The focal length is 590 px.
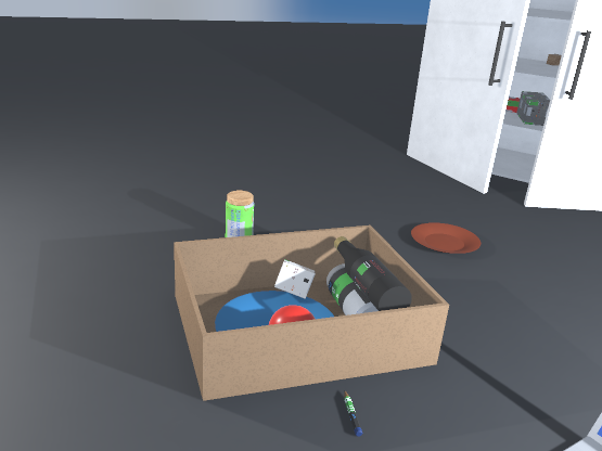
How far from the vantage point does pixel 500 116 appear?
1.655 meters

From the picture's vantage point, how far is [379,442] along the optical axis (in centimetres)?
85.1

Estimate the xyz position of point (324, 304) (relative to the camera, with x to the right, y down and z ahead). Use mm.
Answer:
(46, 153, 1161)

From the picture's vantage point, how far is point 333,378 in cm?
96.2

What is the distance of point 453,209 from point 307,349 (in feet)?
2.804

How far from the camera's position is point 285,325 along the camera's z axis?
88.4 centimetres

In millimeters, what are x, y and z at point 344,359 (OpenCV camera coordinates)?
(68, 213, 951)

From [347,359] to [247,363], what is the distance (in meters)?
0.166

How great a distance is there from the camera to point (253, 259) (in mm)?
1162

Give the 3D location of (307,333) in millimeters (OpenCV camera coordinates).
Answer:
(9, 164, 904)

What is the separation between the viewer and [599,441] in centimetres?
87.3

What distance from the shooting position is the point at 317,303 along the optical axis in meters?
1.123

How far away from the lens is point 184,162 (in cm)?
183.9

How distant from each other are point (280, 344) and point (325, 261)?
351 millimetres

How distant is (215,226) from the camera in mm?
1445
